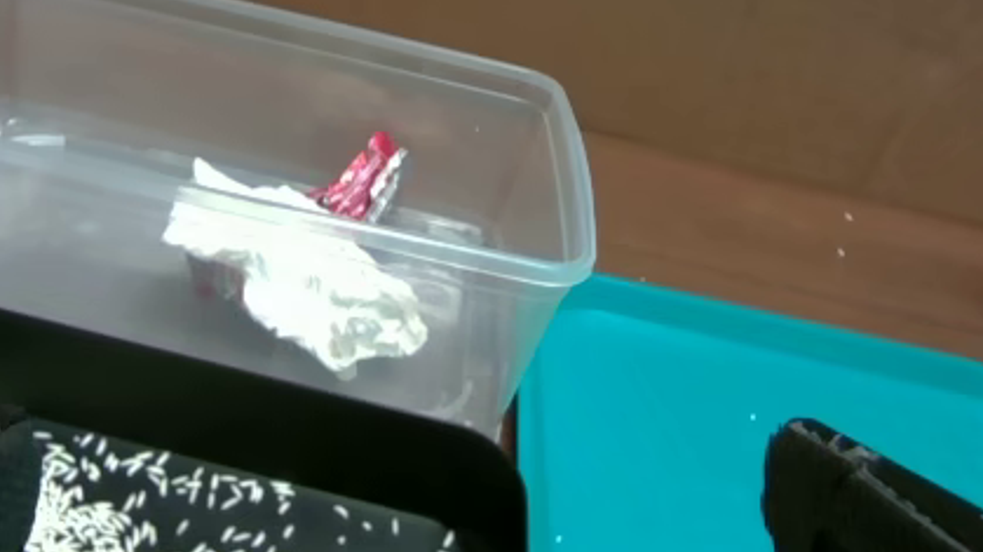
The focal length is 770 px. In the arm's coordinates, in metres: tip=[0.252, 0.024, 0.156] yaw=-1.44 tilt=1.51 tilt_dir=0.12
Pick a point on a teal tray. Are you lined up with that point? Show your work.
Teal tray: at (672, 374)
Where the gripper would land if it went straight down: below the picture
Gap right in the picture ≈ 0.173 m
Gap up in the picture ≈ 0.216 m
Picture right, in the arm's axes = (cos(yaw), sin(yaw)) = (cos(-1.44), sin(-1.44)) = (0.130, -0.991)
Picture up, in the arm's axes = (-sin(yaw), cos(yaw)) = (0.991, 0.130)
Move = gap right × picture right + gap up × picture up = 0.173 × (0.130, -0.991) + 0.216 × (0.991, 0.130) = (0.237, -0.143) m
Goal = tip + move = (0.252, 0.024) + (0.237, -0.143) = (0.489, -0.119) m
Distance to move = √(0.237² + (-0.143)²) = 0.277 m
Lined up (within 0.02 m)? 0.277 ≥ 0.02, so no
